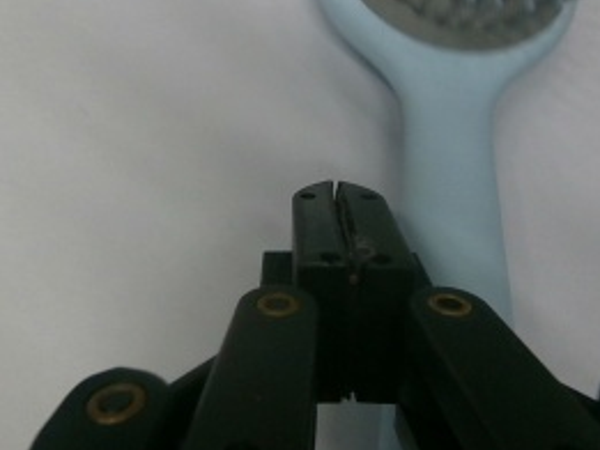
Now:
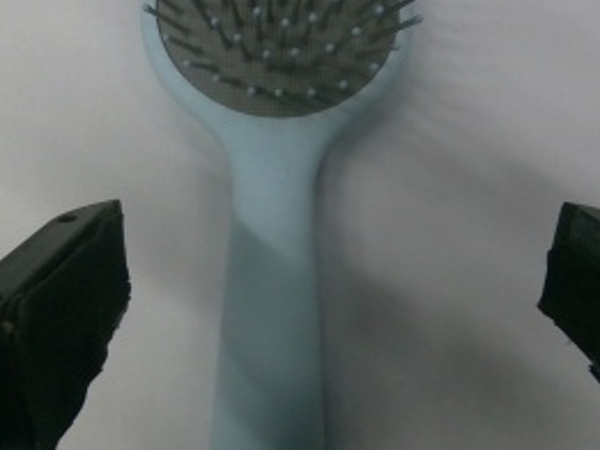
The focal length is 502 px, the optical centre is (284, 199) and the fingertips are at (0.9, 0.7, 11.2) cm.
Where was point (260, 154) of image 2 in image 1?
[442, 84]
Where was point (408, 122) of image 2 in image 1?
[557, 89]
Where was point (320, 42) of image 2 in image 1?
out of view
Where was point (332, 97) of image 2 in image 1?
[511, 37]
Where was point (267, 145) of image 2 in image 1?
[449, 76]
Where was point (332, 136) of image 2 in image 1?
[509, 76]
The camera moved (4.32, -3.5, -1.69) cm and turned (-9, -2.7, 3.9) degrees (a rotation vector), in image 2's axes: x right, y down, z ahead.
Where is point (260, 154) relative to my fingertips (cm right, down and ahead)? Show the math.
In image 1: (442, 84)
Lens distortion: small
Without the rotation = (442, 84) rotated by (9, 2.7, -3.9) degrees = (466, -18)
Shift in x = 466 - 260 = 206 px
Pixels from centre = 466 - 284 = 182 px
Depth = (focal length · move right - pixels from centre · move ahead) / shift = (502 · 4.32 - 182 · (-1.69)) / 206 = (2168.64 - (-307.58)) / 206 = 2476.22 / 206 = 12.0 cm
Right of the camera = (x - centre x) · depth / focal length = (260 - 284) · 12.0 / 502 = -0.6 cm
Down from the camera = (y - centre y) · depth / focal length = (154 - 199) · 12.0 / 502 = -1.1 cm
From the fingertips = (right, down, depth) - fingertips = (-0.6, -1.1, 12.0) - (0.9, 0.7, 11.2) = (-1.5, -1.8, 0.8) cm
Between the fingers? maybe
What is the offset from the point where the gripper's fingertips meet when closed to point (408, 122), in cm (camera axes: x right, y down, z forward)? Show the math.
In image 1: (557, 89)
Lens distortion: small
Without the rotation = (557, 89) rotated by (9, 2.7, -3.9) degrees = (592, -23)
Shift in x = 592 - 408 = 184 px
Pixels from centre = 592 - 284 = 308 px
Depth = (focal length · move right - pixels from centre · move ahead) / shift = (502 · 4.32 - 308 · (-1.69)) / 184 = (2168.64 - (-520.52)) / 184 = 2689.16 / 184 = 14.6 cm
Right of the camera = (x - centre x) · depth / focal length = (408 - 284) · 14.6 / 502 = 3.6 cm
Down from the camera = (y - centre y) · depth / focal length = (122 - 199) · 14.6 / 502 = -2.2 cm
From the fingertips = (right, down, depth) - fingertips = (3.6, -2.2, 14.6) - (0.9, 0.7, 11.2) = (2.7, -2.9, 3.4) cm
Between the fingers? no
